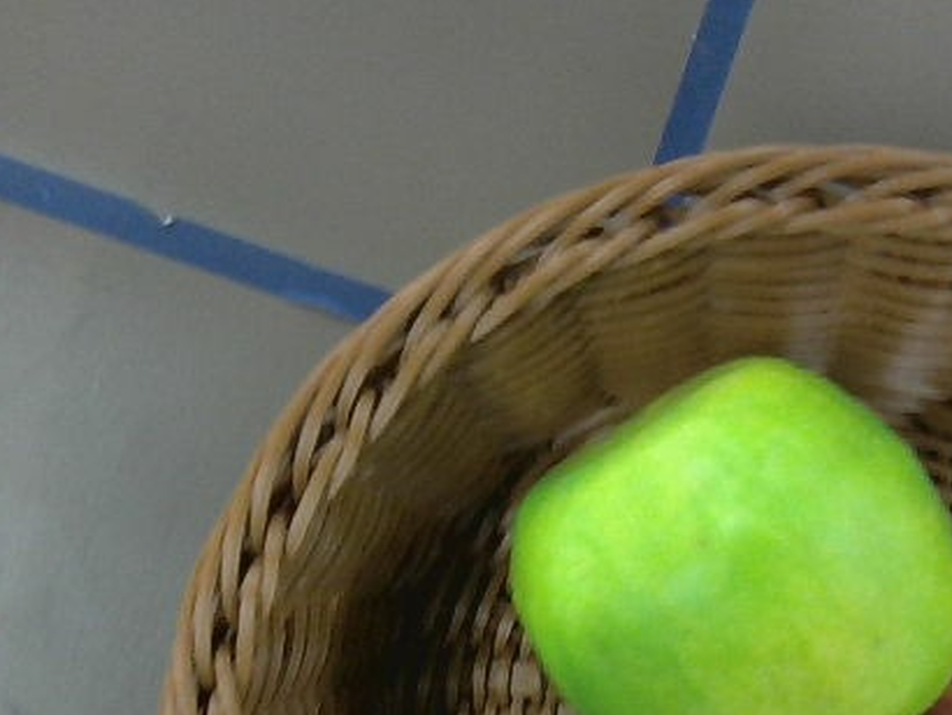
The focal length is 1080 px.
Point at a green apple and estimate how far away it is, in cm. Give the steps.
Location: (744, 593)
Opposite edges: (563, 695), (925, 474)
Size in the image = sqrt((925 - 563)^2 + (695 - 474)^2) = 424 px
Actual size ≈ 7.6 cm
Distance = focal length * actual size / size in the image = 1080 * 7.6 / 424 = 19.4 cm
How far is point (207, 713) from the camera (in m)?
0.191
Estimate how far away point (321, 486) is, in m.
0.188
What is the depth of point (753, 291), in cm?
21.3
